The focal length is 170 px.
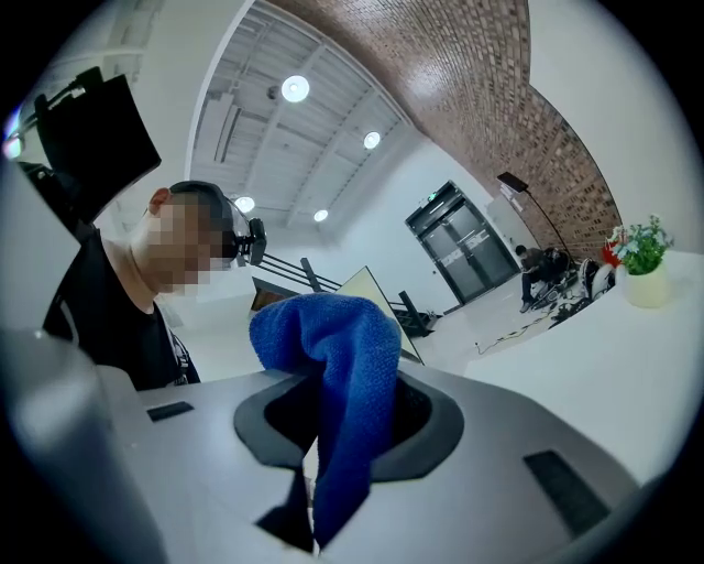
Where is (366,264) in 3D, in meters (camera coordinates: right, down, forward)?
(0.554, -0.484, 6.284)

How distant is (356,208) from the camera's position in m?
6.262

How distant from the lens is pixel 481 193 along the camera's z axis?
11.667 ft

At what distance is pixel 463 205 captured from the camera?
4.025m

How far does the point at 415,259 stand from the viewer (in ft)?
16.849

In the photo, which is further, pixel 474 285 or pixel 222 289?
pixel 474 285

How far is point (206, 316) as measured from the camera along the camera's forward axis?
2.623 metres

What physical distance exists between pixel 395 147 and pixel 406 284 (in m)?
4.763

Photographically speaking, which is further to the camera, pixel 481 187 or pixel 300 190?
pixel 300 190

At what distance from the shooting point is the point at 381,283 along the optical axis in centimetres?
596.2

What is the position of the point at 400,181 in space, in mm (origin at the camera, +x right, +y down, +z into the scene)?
(1629, -3227, 4999)

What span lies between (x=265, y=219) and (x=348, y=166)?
3.652 meters

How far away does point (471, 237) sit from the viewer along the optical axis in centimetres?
405.4

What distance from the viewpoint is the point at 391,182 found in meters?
5.215

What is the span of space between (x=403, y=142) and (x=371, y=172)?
154.2 centimetres

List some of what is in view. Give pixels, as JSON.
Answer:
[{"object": "fluffy blue cloth", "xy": [336, 365]}]

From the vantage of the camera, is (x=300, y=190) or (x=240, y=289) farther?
(x=300, y=190)

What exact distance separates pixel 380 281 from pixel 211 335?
5.299 m
